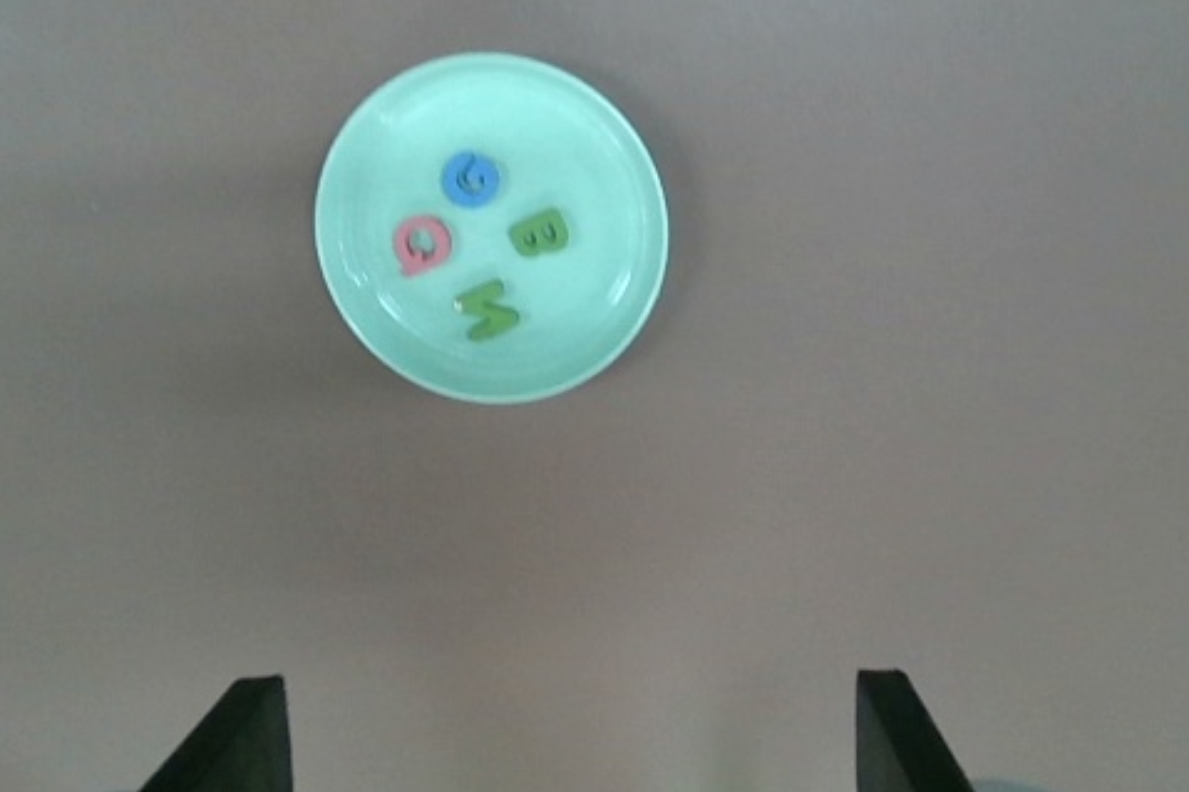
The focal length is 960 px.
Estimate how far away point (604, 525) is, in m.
0.623
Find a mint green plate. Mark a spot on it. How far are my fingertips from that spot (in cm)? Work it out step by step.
Where the fingertips would meet: pixel (572, 689), depth ≈ 16.4 cm
Mint green plate: pixel (490, 197), depth ≈ 55.4 cm
Forward = object depth − fingertip depth = 55.4 − 16.4 = 39.0 cm
Right of the fingertips ≈ -7.3 cm
Down from the fingertips ≈ -14.1 cm
Total distance = √(forward² + right² + down²) = √(39.0² + (-7.3)² + (-14.1)²) = 42.1 cm
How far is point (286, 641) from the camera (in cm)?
64.4
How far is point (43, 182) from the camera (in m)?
0.552
